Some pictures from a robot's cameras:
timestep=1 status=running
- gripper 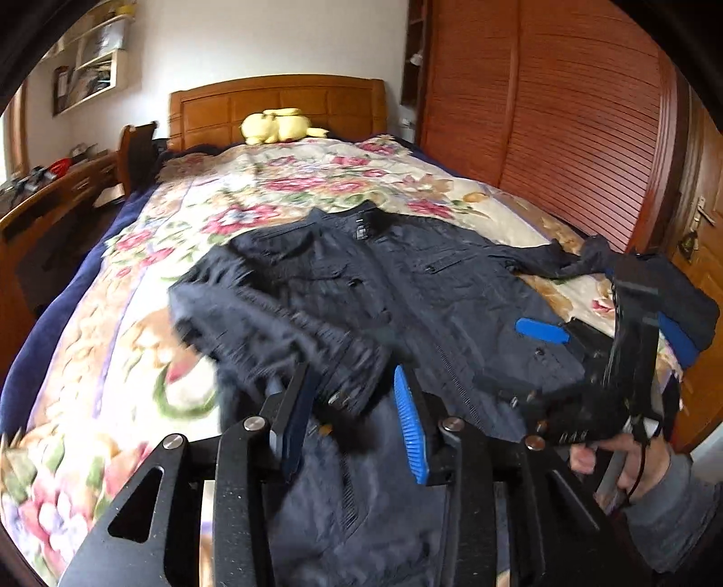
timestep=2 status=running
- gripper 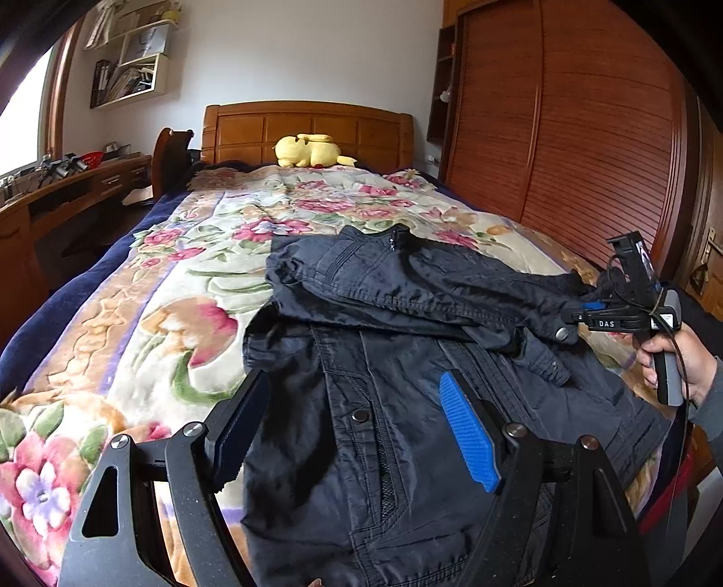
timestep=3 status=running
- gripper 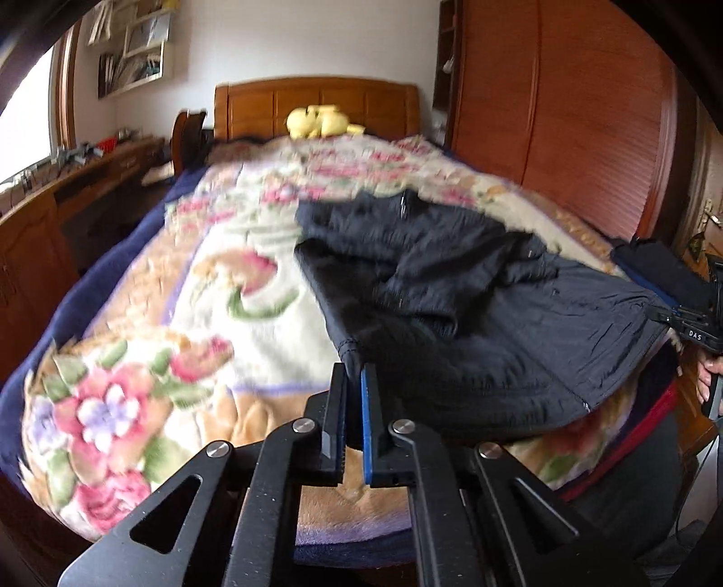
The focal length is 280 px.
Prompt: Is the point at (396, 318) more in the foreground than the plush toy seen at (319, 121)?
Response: Yes

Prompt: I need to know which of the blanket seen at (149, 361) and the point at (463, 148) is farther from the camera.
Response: The point at (463, 148)

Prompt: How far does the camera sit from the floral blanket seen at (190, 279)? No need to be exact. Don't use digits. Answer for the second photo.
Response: Forty-two centimetres

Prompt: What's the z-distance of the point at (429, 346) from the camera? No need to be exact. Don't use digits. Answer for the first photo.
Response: Thirty-two centimetres

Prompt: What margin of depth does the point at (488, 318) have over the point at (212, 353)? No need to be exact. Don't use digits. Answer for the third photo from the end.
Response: Eight centimetres

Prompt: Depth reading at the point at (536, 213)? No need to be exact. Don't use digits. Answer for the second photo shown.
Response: Ninety-two centimetres

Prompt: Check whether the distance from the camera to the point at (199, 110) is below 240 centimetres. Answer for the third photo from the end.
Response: Yes

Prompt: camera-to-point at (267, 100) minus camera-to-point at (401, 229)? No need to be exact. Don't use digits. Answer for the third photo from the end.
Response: Seventy centimetres

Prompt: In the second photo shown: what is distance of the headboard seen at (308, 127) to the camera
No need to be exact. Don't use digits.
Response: One hundred forty-three centimetres

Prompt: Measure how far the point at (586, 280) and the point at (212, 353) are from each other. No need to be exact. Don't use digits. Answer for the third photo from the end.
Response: Seventy-three centimetres

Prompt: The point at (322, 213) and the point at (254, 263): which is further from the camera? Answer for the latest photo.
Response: The point at (322, 213)

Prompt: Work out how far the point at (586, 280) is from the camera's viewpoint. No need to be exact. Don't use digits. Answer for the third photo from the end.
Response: Forty-eight centimetres

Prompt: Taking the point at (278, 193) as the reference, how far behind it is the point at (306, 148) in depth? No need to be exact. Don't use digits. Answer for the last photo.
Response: Fifty-two centimetres

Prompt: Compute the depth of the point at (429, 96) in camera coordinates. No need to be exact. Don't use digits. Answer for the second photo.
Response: One hundred forty-nine centimetres

